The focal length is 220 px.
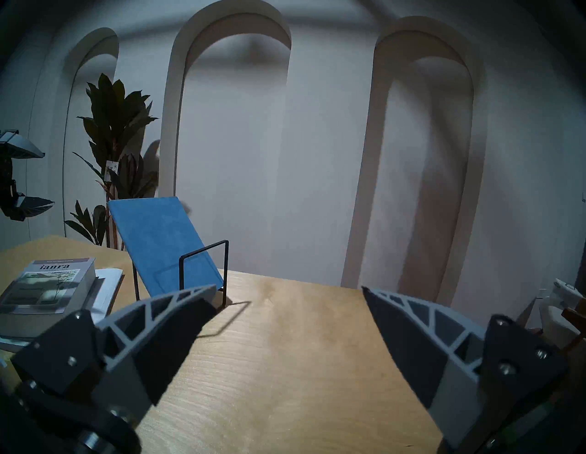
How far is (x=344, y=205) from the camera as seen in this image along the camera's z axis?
4.420ft

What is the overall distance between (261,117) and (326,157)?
551 millimetres

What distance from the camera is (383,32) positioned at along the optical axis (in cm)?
116.7

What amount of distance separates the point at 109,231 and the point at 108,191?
0.300 meters

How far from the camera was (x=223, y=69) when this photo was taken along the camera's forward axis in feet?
4.720

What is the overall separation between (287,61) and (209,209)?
45.99 inches

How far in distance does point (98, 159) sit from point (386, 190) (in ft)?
6.068

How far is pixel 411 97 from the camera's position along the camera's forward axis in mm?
1368

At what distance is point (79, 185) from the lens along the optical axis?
66.43 inches

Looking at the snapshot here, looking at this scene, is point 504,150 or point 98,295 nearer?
point 98,295

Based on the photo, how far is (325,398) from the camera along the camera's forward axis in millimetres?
262

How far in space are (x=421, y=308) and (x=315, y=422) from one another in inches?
9.60

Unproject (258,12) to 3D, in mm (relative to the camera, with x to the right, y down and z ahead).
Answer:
(-217, -1490, 1299)

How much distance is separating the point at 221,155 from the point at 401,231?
1.384 metres

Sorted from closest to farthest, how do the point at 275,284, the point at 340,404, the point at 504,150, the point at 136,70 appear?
the point at 340,404 → the point at 275,284 → the point at 504,150 → the point at 136,70

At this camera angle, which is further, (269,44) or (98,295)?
(269,44)

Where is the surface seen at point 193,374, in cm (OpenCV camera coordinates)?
(-13.0, 19.9, 27.4)

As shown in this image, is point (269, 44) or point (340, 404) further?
point (269, 44)

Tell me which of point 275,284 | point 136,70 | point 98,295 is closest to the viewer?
point 98,295

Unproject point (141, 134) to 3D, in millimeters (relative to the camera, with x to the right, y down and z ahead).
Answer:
(-1002, -623, 1378)

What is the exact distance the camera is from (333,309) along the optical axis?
474mm

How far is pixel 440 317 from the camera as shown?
74 mm

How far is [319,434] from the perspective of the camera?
212 mm
